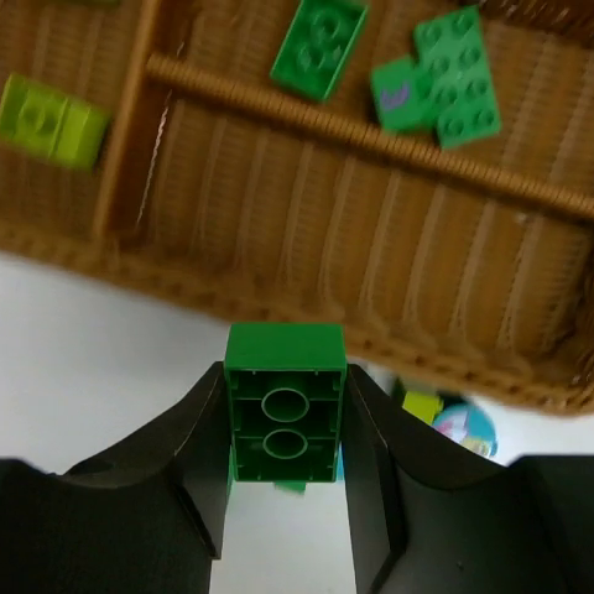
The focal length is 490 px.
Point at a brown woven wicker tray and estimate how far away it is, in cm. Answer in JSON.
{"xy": [501, 266], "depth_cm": 28.2}
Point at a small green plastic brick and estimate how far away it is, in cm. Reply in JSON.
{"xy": [326, 30], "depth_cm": 24.0}
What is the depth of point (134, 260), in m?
0.240
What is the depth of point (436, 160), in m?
0.220
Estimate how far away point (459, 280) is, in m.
0.284
